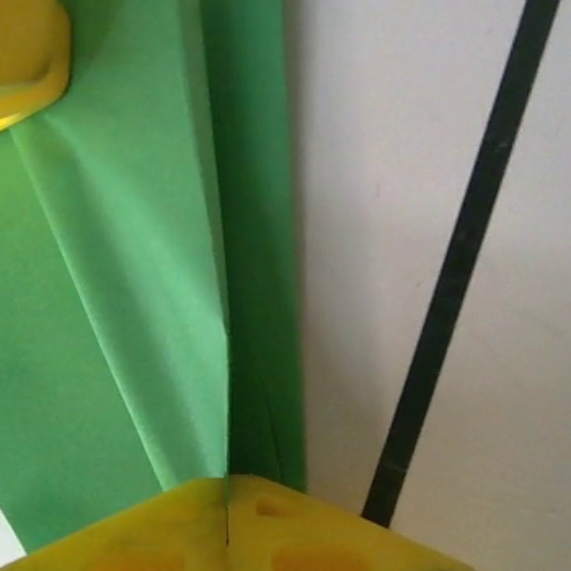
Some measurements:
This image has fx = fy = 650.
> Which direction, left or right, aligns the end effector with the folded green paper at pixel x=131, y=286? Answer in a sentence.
Relative to the gripper, the folded green paper at pixel x=131, y=286 is on the left.
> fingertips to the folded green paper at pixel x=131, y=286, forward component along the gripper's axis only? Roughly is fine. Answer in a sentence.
The approach depth from the fingertips to the folded green paper at pixel x=131, y=286 is about 2 cm.
